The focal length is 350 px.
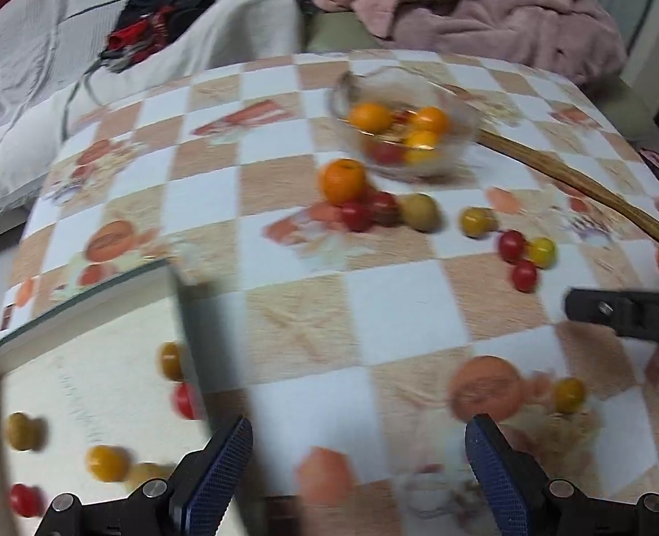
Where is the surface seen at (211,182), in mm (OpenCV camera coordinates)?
(-100, -75, 279)

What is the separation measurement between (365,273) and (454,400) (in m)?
0.10

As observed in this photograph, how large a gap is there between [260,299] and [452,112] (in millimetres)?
233

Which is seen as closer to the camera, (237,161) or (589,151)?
(237,161)

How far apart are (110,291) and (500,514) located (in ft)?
0.75

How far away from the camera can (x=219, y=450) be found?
3.36 inches

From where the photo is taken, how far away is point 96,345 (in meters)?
0.20

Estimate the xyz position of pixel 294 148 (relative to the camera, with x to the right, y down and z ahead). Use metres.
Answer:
(-0.032, -0.108, 0.300)

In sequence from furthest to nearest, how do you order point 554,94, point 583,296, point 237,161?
point 554,94, point 237,161, point 583,296

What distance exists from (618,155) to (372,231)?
38.1cm

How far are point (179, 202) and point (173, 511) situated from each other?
0.820 feet

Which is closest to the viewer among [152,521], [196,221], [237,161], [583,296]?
[152,521]

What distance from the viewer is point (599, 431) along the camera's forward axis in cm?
15.5

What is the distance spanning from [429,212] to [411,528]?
195 mm

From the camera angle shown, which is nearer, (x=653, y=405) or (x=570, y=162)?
(x=653, y=405)

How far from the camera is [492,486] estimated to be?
0.248 feet

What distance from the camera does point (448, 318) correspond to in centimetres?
20.4

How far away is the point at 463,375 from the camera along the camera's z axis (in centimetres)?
18.3

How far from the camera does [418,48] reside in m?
0.57

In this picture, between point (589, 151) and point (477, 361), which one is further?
point (589, 151)

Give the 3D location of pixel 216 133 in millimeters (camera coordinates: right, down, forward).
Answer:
(-114, -138, 321)

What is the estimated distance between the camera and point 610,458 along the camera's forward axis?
14.3cm

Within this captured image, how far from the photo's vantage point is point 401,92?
30.8 cm
